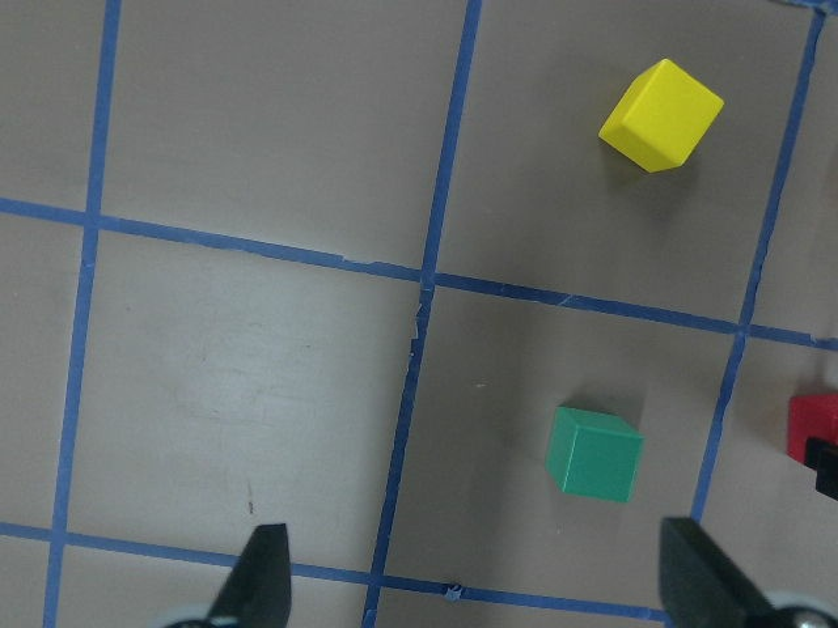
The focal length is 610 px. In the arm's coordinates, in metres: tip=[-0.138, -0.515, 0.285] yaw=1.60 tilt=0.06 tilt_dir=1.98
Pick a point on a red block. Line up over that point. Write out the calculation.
Red block: at (813, 412)
Where the gripper would land: (418, 358)
Error right in the picture ≈ 0.290 m
Error up in the picture ≈ -0.045 m
Picture right, in the arm's axes = (cos(yaw), sin(yaw)) = (cos(1.60), sin(1.60)) = (-0.029, 1.000)
Picture up, in the arm's axes = (-sin(yaw), cos(yaw)) = (-1.000, -0.029)
Move = error right × picture right + error up × picture up = 0.290 × (-0.029, 1.000) + (-0.045) × (-1.000, -0.029) = (0.037, 0.291) m
New position = tip + move = (-0.138, -0.515) + (0.037, 0.291) = (-0.101, -0.224) m
Length of the move = √(0.037² + 0.291²) = 0.293 m
Lined up to begin with (within 0.02 m)? 0.293 ≥ 0.02, so no
